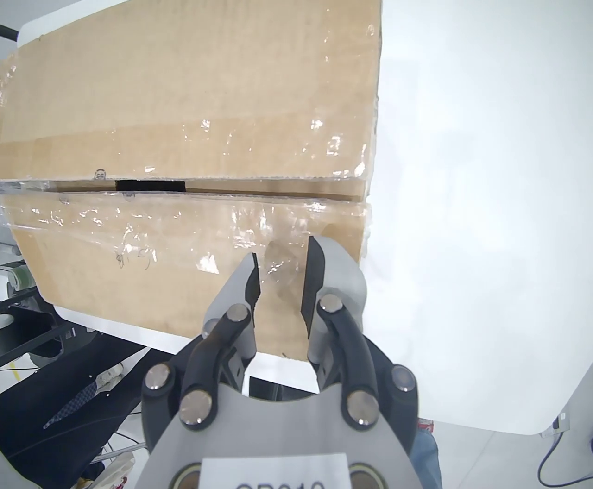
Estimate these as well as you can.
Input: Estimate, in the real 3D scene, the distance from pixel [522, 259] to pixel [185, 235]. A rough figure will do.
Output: 37 centimetres
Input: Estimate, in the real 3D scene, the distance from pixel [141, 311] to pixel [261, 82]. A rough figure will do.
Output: 19 centimetres
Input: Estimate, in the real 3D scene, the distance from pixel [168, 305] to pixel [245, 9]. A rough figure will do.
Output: 20 centimetres
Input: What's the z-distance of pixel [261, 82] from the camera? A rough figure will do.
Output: 11 centimetres
